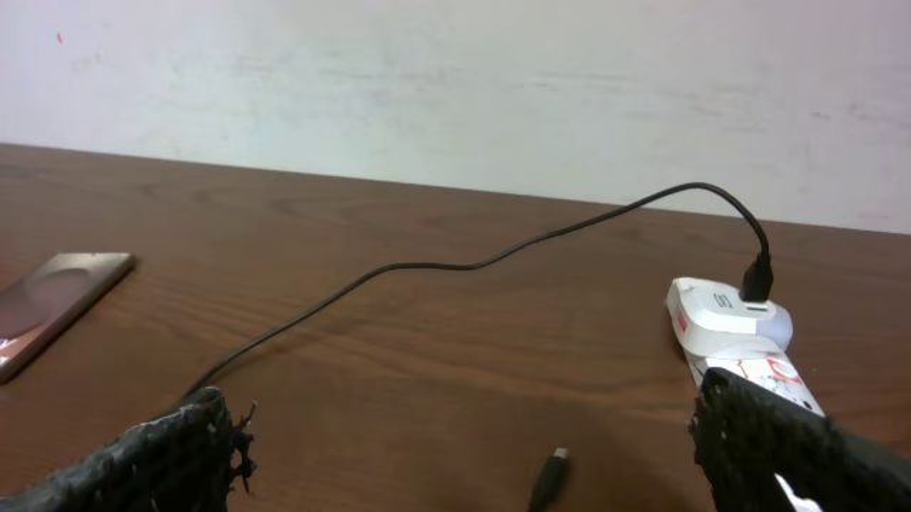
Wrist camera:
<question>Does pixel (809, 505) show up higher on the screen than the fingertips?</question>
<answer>no</answer>
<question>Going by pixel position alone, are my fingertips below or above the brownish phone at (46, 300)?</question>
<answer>below</answer>
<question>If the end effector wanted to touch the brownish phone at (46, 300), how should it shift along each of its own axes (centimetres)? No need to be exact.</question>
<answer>34 centimetres to the left, 12 centimetres down, 25 centimetres forward</answer>
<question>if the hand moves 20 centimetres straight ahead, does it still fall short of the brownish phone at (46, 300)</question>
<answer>yes</answer>
